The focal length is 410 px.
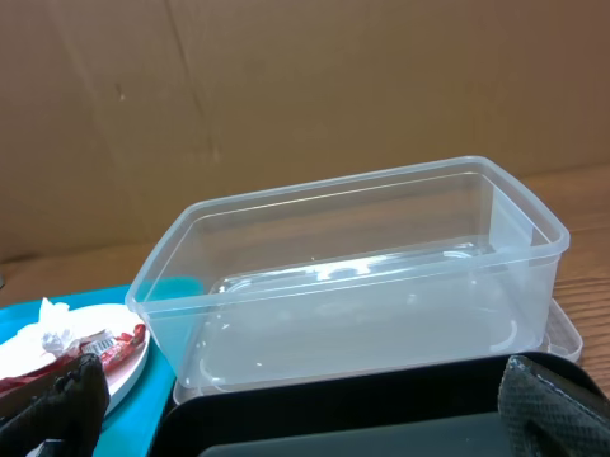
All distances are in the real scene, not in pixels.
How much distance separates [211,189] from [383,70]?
29.8 centimetres

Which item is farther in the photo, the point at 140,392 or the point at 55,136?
the point at 55,136

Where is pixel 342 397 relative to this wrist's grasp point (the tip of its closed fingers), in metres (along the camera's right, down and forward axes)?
(0.026, 0.079, 0.181)

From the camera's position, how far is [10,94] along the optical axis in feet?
1.851

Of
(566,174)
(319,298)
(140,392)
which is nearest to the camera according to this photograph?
(319,298)

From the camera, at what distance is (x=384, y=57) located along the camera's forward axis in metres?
0.532

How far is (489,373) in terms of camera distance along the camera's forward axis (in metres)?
0.265

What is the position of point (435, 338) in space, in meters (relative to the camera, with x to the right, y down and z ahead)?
(0.097, 0.081, 0.306)

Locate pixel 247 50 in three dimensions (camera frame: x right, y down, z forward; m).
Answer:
(-0.075, -0.231, 0.531)

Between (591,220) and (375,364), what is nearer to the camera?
(375,364)

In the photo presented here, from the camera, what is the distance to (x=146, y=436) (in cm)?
31.2

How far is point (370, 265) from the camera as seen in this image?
454 mm

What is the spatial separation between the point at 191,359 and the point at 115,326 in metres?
0.159

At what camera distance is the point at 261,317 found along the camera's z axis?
284 mm

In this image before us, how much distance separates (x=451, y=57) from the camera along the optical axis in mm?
532

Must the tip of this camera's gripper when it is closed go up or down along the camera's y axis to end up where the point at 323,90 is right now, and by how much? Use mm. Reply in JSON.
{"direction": "up", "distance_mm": 220}

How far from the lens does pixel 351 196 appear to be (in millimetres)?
432

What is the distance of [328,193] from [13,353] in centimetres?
36.6

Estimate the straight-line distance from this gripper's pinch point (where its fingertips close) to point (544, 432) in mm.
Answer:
50

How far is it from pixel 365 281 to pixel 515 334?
129 millimetres

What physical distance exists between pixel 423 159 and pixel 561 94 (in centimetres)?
19.5

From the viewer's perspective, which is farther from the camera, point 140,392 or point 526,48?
point 526,48

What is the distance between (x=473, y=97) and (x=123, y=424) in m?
0.550

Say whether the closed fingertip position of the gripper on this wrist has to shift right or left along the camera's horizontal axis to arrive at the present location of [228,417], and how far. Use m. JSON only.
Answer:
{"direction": "left", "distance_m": 0.052}

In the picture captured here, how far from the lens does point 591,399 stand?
7.1cm

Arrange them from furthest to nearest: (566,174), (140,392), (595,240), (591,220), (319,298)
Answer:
(566,174)
(591,220)
(595,240)
(140,392)
(319,298)

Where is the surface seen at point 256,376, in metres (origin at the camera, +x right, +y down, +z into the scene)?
(-0.039, 0.120, 0.333)
